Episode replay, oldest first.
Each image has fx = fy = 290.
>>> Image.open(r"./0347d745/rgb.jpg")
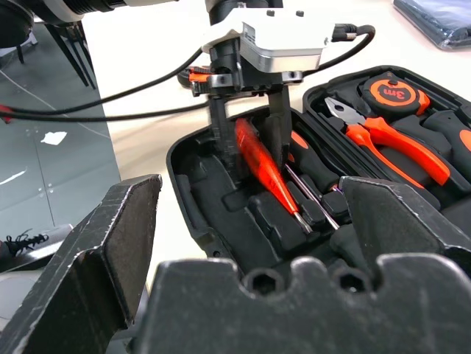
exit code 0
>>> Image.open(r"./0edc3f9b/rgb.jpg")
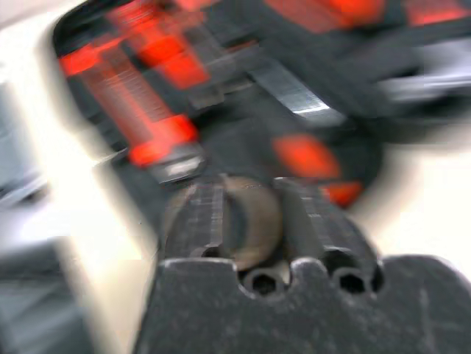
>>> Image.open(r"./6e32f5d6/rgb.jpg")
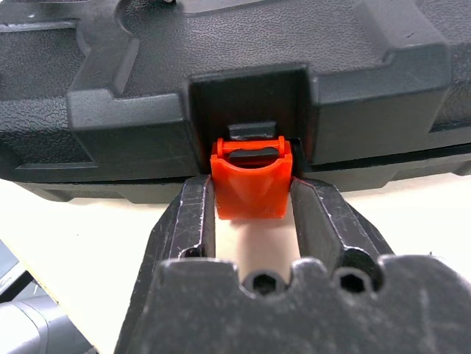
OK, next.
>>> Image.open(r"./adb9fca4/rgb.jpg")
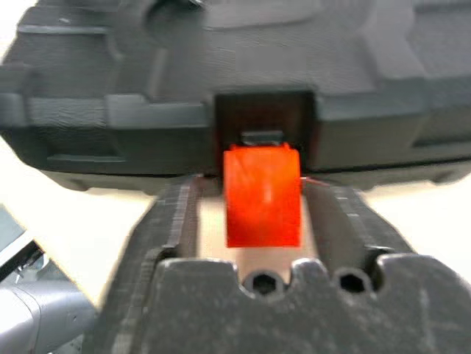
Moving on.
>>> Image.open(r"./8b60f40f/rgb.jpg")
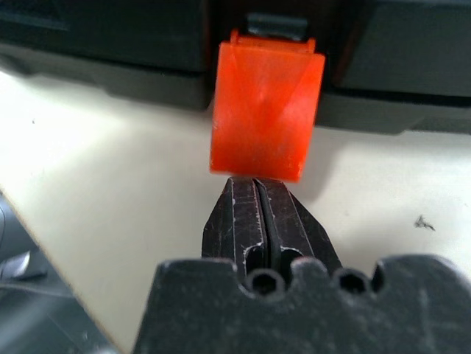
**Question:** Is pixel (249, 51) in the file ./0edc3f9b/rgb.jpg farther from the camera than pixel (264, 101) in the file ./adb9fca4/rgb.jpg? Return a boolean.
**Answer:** True

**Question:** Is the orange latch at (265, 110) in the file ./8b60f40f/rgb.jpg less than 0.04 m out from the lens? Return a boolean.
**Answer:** False

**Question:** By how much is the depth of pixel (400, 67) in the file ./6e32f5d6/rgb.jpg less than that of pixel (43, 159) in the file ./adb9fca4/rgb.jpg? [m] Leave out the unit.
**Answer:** 0.047

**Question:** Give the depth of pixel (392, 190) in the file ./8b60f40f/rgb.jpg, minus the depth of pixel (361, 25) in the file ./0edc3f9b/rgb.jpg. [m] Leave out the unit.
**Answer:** -0.077

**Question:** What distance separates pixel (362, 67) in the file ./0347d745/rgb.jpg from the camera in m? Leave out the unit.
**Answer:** 0.355

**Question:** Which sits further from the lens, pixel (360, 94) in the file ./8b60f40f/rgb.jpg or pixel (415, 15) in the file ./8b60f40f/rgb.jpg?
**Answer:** pixel (360, 94) in the file ./8b60f40f/rgb.jpg

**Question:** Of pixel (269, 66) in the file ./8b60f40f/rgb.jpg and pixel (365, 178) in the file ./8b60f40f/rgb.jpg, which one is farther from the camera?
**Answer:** pixel (365, 178) in the file ./8b60f40f/rgb.jpg

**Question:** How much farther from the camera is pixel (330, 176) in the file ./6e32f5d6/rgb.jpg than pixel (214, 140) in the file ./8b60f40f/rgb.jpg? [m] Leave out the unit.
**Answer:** 0.020

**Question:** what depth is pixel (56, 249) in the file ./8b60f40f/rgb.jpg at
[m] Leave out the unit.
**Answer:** 0.098

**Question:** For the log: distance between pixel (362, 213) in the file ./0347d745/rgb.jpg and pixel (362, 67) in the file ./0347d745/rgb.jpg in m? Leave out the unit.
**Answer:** 0.326

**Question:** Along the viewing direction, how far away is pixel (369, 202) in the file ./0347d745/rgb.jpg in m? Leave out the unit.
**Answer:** 0.083

